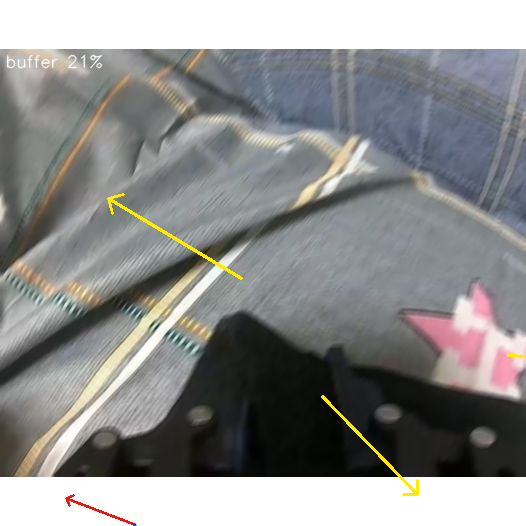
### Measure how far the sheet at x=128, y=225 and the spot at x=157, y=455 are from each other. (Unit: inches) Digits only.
6.1

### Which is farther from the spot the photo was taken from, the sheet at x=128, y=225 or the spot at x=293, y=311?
sheet at x=128, y=225

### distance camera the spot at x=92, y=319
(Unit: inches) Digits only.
6.0

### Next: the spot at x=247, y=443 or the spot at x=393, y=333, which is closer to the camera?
spot at x=247, y=443

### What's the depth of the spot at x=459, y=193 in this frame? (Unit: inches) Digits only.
9.5

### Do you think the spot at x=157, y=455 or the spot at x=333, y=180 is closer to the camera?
spot at x=157, y=455

